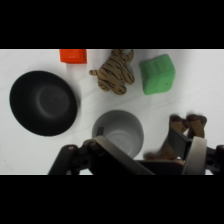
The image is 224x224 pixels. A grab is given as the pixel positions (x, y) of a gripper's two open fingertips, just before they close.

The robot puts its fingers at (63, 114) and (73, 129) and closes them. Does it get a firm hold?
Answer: Yes

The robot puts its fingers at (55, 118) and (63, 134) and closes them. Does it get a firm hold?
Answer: Yes

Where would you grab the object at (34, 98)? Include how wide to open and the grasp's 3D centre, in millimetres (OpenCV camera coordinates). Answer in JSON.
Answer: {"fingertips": [[32, 63], [39, 91]], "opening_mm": 75, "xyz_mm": [-208, -97, 331]}

